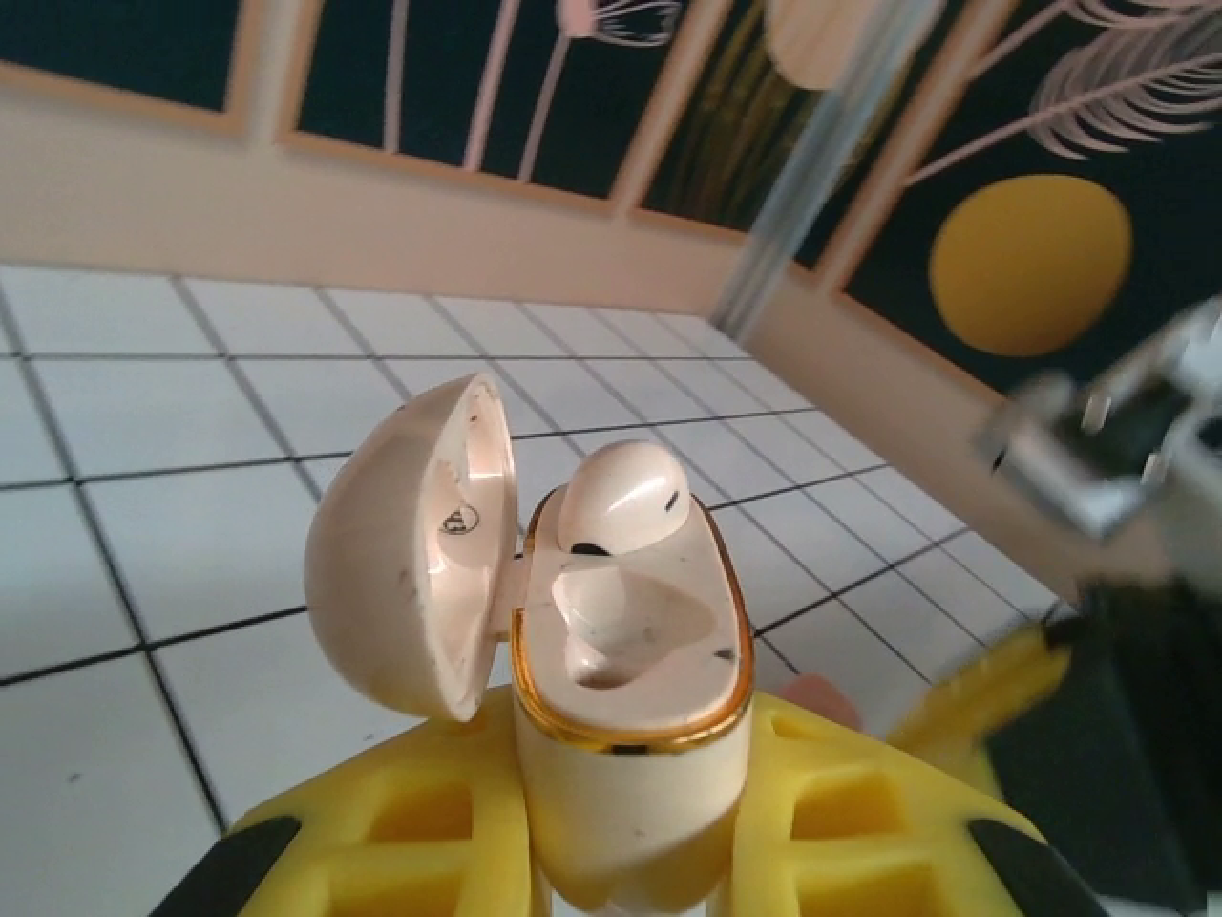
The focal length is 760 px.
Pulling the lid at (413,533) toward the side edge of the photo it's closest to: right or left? left
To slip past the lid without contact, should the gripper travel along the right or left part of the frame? right
